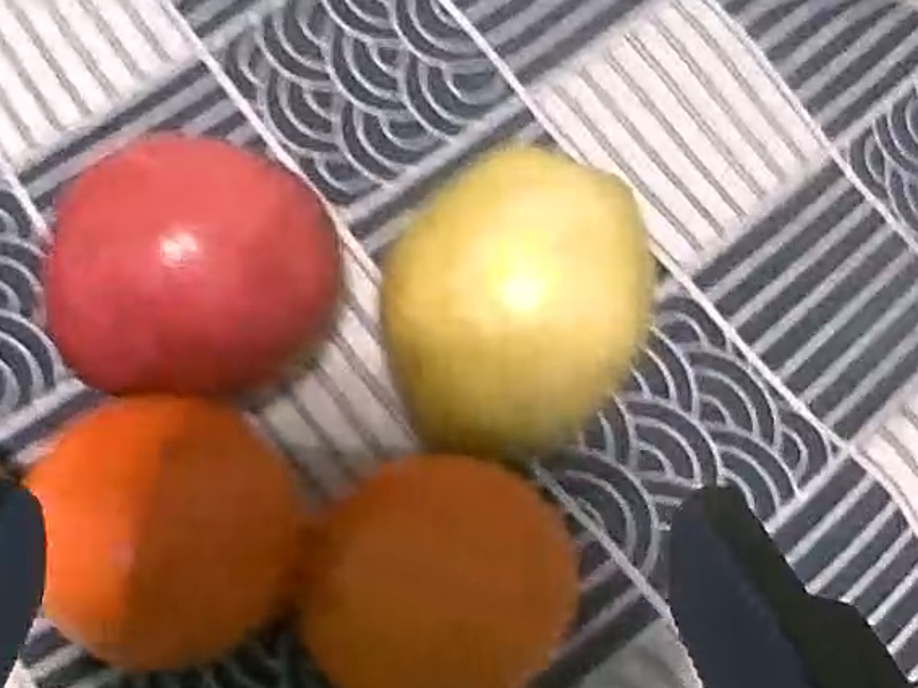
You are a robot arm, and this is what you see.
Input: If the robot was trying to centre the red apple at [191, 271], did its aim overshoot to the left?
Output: no
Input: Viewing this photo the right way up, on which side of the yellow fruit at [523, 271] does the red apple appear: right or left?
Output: left
